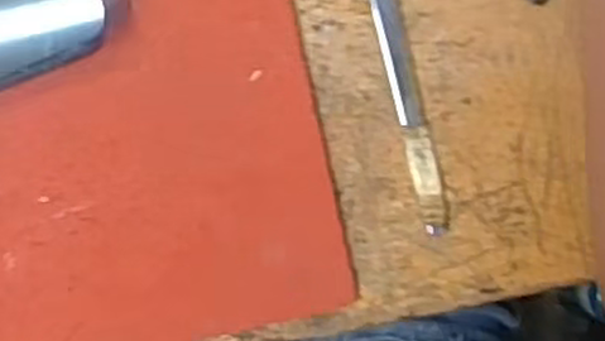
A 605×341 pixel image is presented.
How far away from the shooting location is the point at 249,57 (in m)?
0.366

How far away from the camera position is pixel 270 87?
36.6 cm

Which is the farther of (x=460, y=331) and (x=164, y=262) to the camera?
(x=460, y=331)

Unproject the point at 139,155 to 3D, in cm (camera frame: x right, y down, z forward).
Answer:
(-6.4, -0.6, 36.2)

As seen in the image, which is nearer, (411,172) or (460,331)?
(411,172)

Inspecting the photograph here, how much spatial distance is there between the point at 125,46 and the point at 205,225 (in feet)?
0.255

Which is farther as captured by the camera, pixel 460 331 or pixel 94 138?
pixel 460 331

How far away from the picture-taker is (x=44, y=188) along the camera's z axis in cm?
36.1

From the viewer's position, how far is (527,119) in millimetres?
378

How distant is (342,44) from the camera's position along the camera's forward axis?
374mm

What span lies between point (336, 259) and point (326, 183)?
30 mm

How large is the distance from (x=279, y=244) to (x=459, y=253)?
0.236 feet

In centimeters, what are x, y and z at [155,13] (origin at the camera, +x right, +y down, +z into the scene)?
(-5.8, -6.3, 36.5)

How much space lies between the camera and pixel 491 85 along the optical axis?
1.240ft

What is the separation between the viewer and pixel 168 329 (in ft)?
1.204

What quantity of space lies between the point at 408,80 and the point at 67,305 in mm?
162

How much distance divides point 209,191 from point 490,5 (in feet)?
0.450

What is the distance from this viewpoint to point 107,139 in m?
0.362

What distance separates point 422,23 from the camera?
377 millimetres

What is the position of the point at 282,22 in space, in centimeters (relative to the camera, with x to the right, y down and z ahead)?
(-0.8, -5.9, 36.9)
